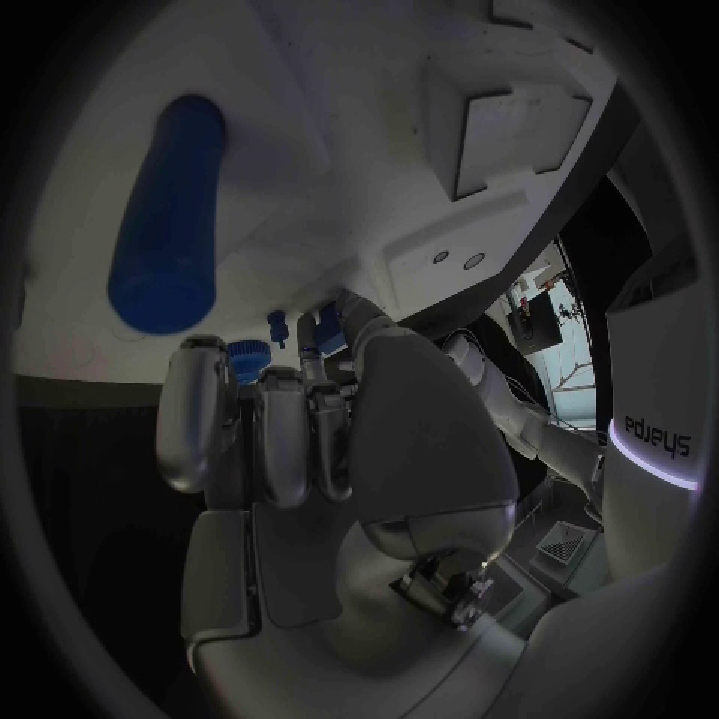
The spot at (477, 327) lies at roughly 1.12 meters from the camera.
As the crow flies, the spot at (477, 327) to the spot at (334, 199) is 1.30 meters.
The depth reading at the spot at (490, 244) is 0.14 meters.
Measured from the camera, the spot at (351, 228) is 0.10 meters away.
